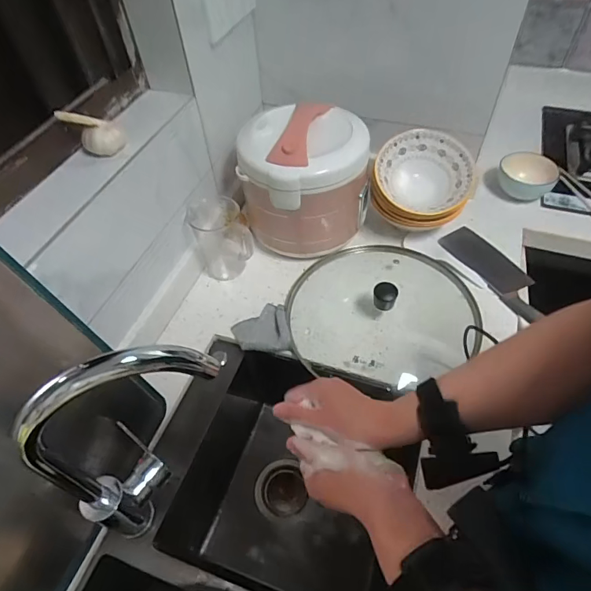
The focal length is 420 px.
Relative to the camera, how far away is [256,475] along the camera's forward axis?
77.9 cm

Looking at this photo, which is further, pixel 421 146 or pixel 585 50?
pixel 585 50

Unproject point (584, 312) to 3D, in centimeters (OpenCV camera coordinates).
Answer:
(23.2, 1.4, 33.7)

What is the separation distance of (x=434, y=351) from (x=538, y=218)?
0.409m

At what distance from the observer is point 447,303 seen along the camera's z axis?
749mm

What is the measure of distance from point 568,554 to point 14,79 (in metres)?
1.106

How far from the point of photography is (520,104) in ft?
3.785

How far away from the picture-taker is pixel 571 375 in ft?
1.098

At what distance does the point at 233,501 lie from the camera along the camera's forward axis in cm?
75.0

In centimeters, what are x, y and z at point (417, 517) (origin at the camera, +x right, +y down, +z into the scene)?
(9.8, 17.8, 33.7)

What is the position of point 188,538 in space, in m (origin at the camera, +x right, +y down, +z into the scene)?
(-0.215, 0.490, 0.854)

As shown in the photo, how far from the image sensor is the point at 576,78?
1107mm

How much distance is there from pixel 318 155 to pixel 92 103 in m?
0.432

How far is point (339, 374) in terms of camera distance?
68.3cm

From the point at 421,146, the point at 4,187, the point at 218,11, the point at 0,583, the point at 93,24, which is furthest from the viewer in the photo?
the point at 421,146

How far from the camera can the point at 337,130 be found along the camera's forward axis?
0.710 meters

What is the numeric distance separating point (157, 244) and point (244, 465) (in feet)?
1.413

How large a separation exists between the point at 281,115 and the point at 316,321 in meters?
0.379

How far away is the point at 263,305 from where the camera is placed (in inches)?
30.53

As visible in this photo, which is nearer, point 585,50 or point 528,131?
point 585,50

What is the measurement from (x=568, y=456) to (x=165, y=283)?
2.017 ft

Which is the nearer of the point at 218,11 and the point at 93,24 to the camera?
the point at 93,24

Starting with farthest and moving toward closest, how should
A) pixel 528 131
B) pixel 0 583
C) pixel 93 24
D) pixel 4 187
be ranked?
pixel 528 131
pixel 93 24
pixel 4 187
pixel 0 583
